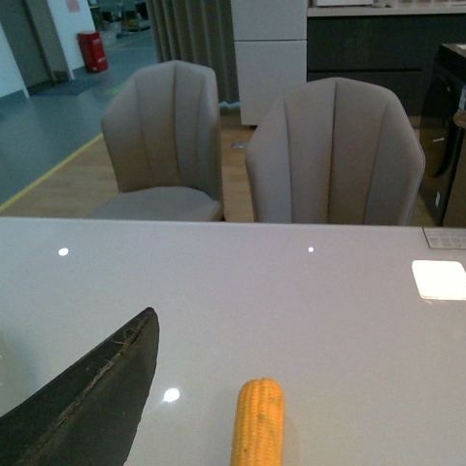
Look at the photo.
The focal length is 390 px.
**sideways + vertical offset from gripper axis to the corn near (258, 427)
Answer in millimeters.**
left 34mm, down 274mm

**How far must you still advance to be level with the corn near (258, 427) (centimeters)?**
15.3cm

